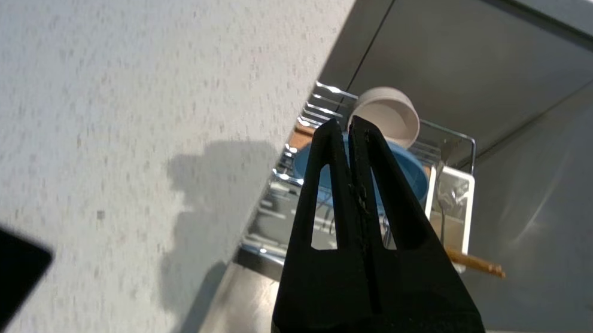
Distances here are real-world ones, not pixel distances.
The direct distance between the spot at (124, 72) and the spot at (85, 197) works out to 98 mm.
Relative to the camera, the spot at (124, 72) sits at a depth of 293 mm.
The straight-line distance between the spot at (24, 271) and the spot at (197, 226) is 104 mm.
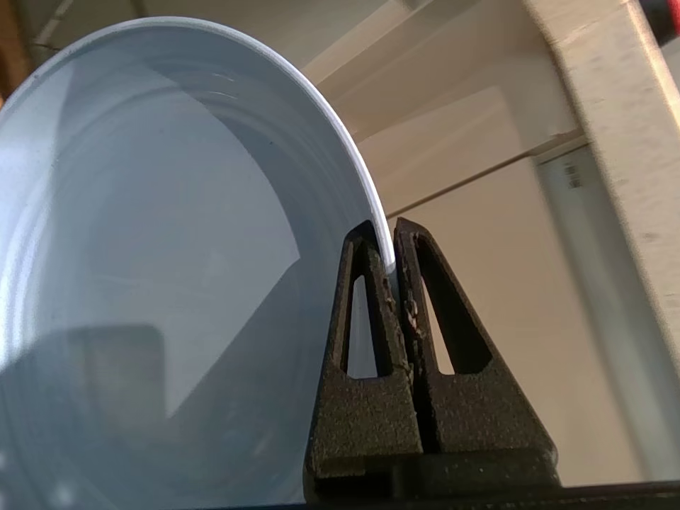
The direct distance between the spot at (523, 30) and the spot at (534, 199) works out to 105 mm.
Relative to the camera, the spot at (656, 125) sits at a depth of 227 mm.
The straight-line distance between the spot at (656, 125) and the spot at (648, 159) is 18 mm.
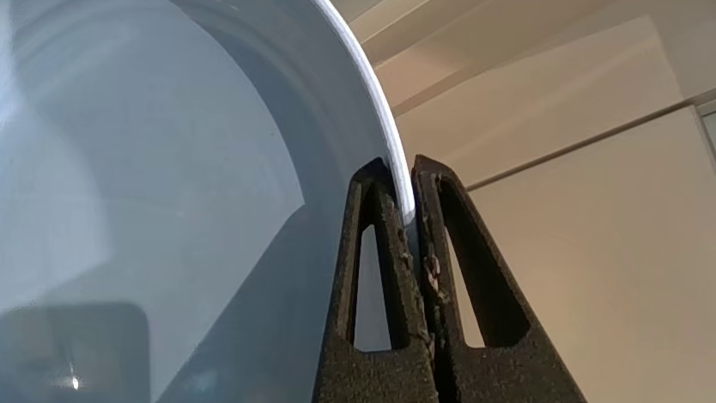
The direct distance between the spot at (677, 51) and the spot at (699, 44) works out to 10 mm.
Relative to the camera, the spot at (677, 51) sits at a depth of 274 mm.
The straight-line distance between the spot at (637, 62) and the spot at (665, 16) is 25 mm.
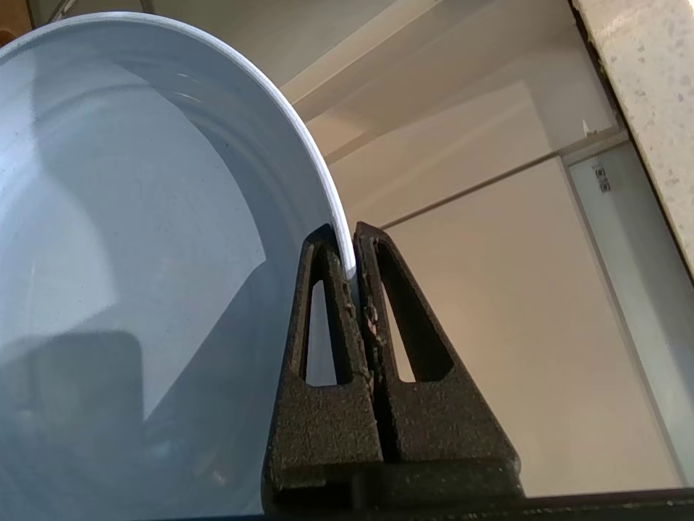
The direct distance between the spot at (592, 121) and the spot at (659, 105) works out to 39 mm.
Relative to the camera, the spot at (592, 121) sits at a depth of 275 mm.
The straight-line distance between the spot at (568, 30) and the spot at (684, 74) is 74 mm.
